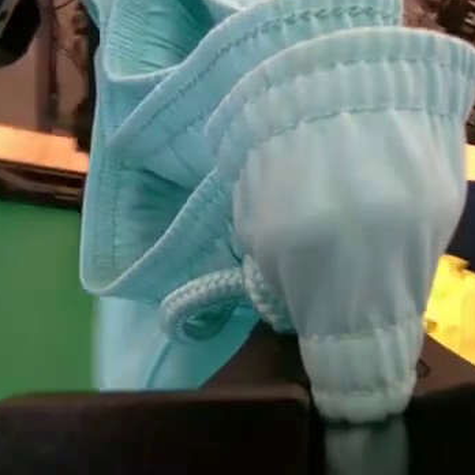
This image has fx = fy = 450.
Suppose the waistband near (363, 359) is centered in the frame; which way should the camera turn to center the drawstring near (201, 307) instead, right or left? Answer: left
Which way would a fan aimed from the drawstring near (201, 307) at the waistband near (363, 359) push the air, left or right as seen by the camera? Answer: right
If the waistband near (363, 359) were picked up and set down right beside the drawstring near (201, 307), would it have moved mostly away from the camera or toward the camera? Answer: away from the camera
